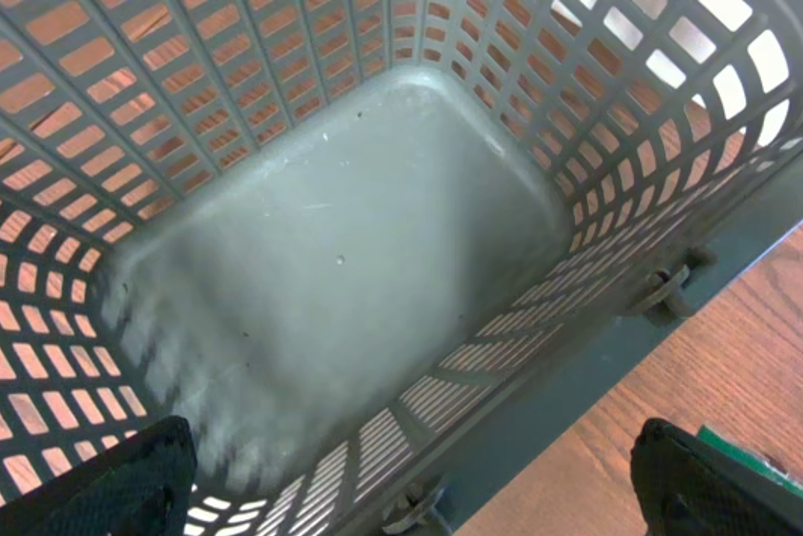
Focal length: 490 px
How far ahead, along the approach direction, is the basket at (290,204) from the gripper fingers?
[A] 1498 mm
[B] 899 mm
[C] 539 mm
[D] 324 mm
D

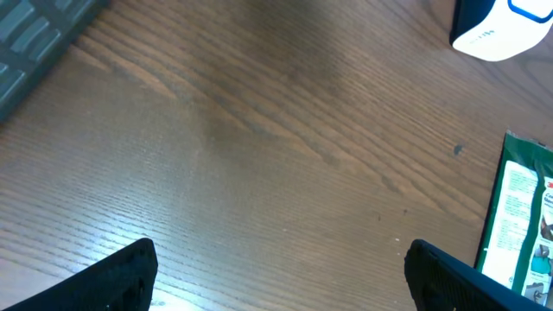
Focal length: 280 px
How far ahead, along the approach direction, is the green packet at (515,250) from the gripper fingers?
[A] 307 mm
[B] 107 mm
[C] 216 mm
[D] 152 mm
C

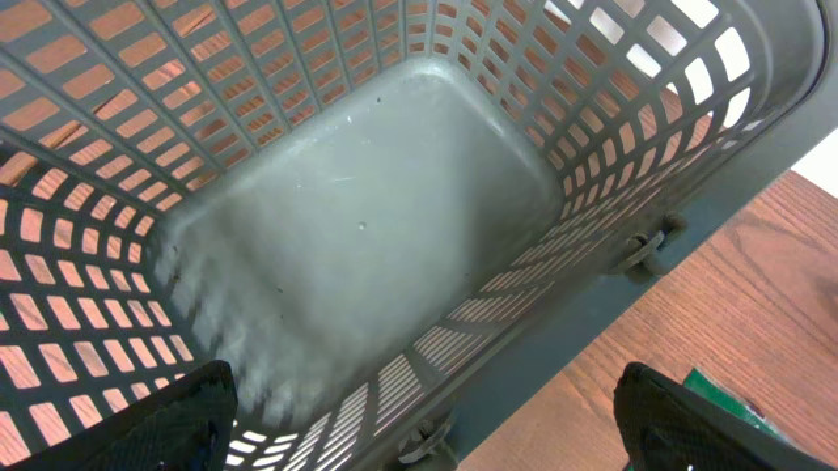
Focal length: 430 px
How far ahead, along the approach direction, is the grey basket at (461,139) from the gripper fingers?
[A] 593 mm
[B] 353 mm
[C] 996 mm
B

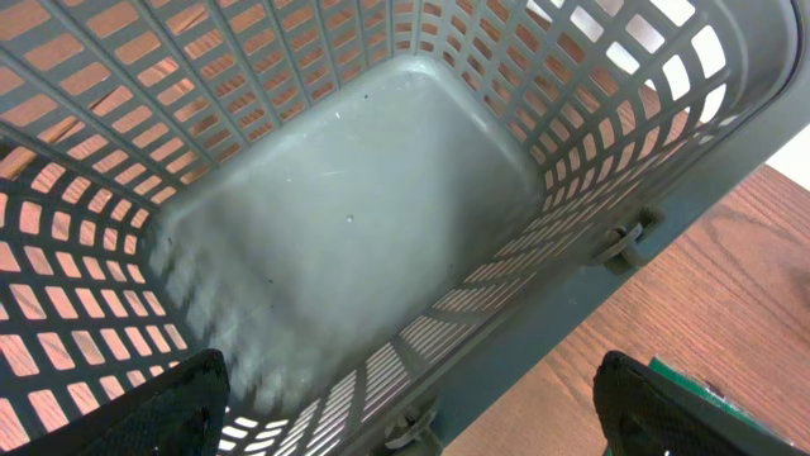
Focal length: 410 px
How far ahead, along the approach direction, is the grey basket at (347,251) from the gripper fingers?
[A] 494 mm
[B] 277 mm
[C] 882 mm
B

